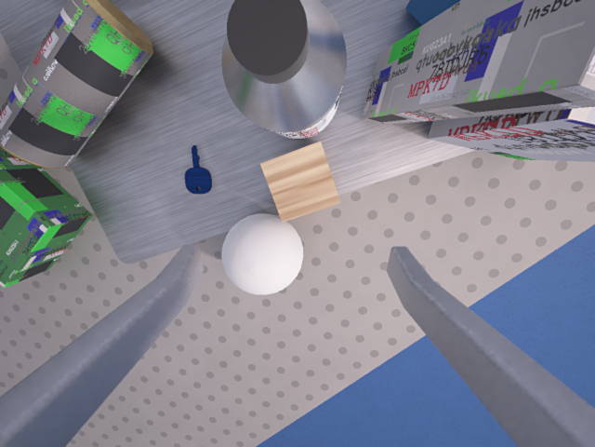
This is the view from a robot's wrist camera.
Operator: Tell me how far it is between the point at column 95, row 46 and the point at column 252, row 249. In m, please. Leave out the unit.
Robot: 0.174
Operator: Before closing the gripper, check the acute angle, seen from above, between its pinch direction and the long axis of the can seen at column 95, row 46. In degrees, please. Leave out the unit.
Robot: 44
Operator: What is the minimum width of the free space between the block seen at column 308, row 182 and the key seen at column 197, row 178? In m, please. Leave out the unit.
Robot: 0.058
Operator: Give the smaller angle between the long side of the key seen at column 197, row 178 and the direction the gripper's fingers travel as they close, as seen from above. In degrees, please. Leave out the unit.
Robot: 89
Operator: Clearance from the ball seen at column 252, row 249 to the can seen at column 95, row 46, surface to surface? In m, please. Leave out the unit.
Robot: 0.138
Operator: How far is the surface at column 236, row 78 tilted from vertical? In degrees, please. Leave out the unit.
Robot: 36
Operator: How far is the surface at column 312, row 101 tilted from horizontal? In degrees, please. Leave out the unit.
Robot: 54
